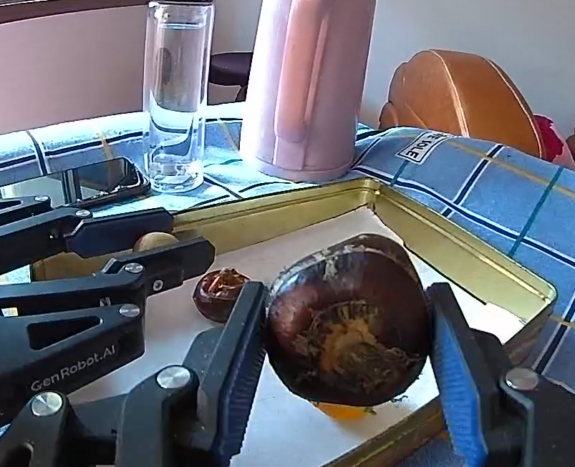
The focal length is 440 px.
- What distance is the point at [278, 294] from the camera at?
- The point at [278, 294] sits about 11.0 cm away.
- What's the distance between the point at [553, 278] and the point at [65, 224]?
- The distance is about 37.2 cm.
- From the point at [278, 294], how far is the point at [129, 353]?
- Best guess: 6.7 cm.
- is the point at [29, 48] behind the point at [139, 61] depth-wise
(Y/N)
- N.
